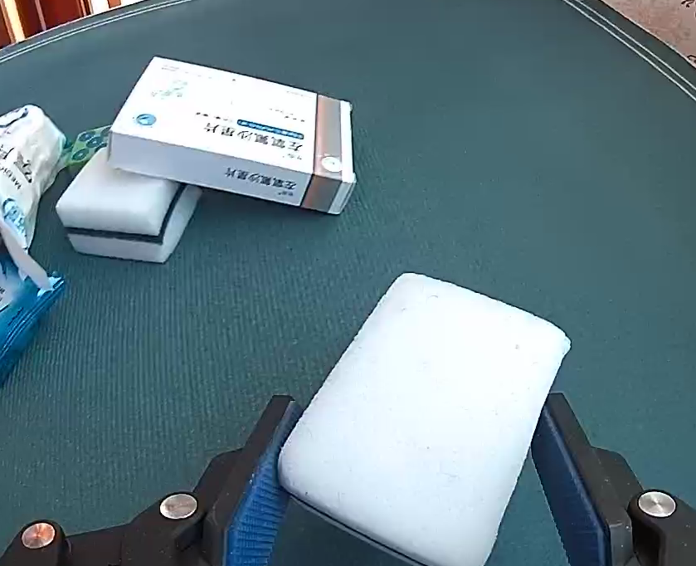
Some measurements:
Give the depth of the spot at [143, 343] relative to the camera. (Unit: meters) 0.182
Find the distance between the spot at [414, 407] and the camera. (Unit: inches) 3.9
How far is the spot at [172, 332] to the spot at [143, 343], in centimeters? 1.2
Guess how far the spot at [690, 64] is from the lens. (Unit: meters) 0.310
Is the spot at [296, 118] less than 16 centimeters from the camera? nope
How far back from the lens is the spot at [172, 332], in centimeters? 18.5
